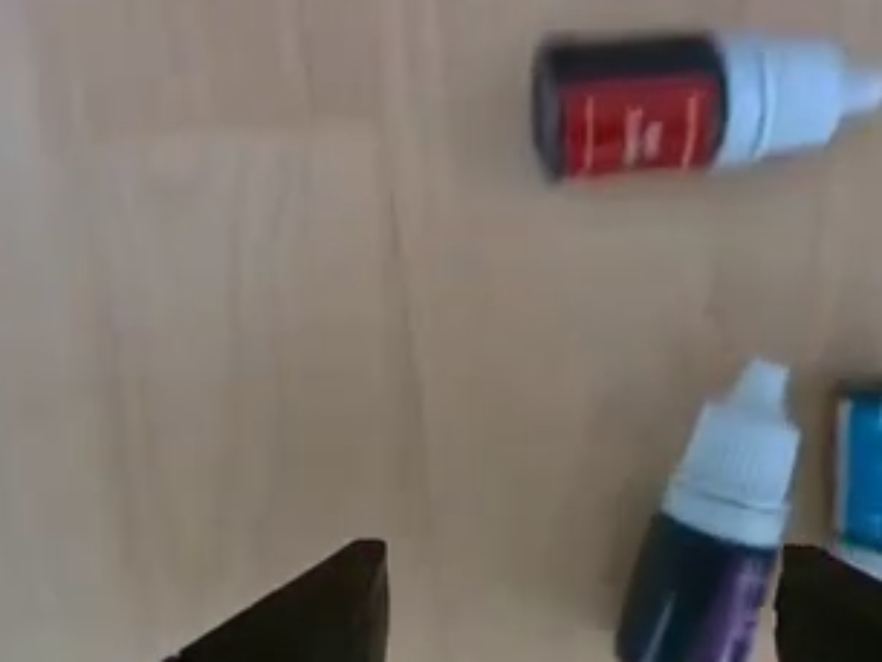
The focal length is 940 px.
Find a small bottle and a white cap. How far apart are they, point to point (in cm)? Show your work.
Small bottle: at (704, 570), depth ≈ 13.6 cm
White cap: at (730, 487), depth ≈ 13.7 cm
Offset in the image plane ≈ 1.3 cm
Depth offset = 13.7 − 13.6 = 0.1 cm
Total distance = √(offset in the image plane² + depth offset²) = √(1.3² + 0.1²) = 1.3 cm
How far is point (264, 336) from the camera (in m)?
0.142
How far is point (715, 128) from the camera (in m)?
0.125
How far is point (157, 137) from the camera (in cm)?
13.7
